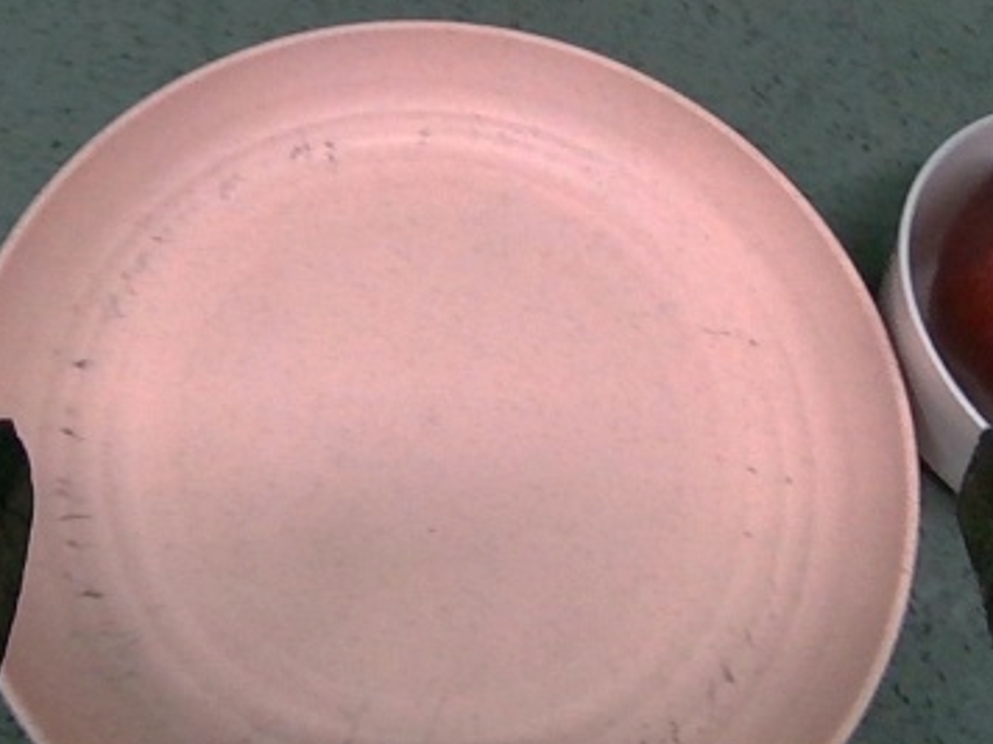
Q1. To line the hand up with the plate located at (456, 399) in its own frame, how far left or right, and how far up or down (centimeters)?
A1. 0.8 cm to the right, 10.4 cm down

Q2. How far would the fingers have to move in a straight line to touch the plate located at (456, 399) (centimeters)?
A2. 18.2 cm

